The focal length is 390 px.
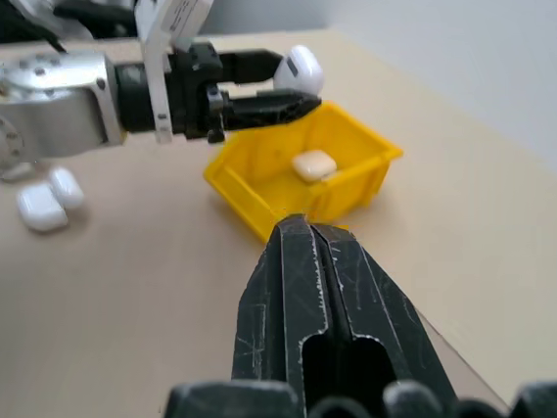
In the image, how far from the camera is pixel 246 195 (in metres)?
0.349

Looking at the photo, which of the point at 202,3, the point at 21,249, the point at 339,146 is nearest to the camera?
the point at 202,3

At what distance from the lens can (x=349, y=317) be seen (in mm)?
60

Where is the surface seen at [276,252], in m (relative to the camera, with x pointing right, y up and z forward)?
(0.000, -0.008, 0.073)

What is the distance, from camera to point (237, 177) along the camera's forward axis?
35.5 cm

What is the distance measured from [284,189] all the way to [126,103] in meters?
0.198

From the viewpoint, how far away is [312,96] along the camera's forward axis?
0.967 ft

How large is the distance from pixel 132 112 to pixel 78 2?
905 millimetres

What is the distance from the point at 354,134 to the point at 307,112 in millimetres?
133

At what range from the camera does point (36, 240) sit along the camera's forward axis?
1.095ft

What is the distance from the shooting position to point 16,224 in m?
0.342

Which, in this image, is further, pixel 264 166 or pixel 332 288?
pixel 264 166

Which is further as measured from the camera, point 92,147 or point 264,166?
point 264,166

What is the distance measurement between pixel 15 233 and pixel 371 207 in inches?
13.87

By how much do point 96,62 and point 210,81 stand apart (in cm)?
7.4

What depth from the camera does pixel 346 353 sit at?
0.059 m

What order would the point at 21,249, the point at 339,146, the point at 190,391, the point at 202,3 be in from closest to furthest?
the point at 190,391 < the point at 202,3 < the point at 21,249 < the point at 339,146

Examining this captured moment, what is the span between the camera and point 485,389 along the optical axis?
1.014 ft

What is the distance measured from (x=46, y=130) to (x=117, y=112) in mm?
45

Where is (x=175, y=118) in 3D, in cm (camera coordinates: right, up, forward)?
(-7.2, 6.4, 27.2)

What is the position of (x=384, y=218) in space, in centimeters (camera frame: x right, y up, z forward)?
(11.8, -1.1, 42.9)

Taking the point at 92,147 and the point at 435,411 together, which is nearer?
the point at 435,411

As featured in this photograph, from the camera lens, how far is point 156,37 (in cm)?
23.4
